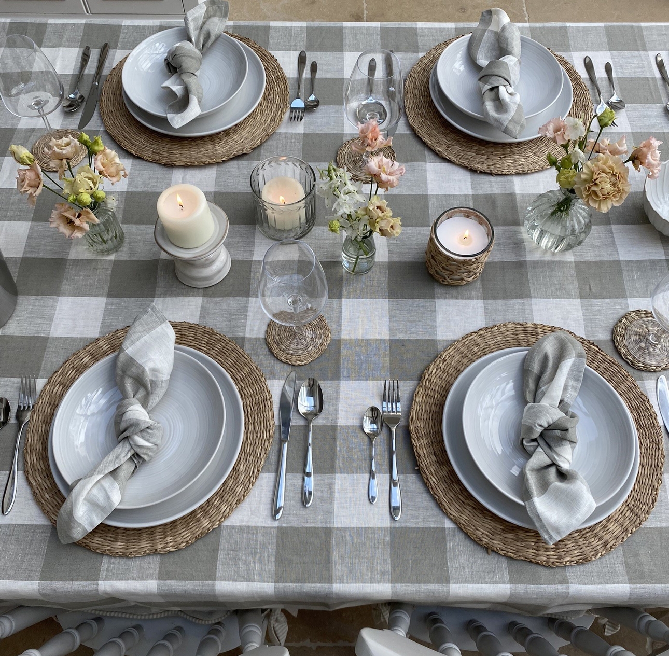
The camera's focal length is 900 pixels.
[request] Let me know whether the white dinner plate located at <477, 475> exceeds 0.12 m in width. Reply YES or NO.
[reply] YES
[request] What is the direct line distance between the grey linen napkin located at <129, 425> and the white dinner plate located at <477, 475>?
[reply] 0.50 m
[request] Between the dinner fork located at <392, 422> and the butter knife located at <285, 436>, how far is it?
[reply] 0.16 m
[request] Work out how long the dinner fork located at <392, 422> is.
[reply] 0.21 m
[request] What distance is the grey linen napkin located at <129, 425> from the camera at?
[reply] 1.28 m
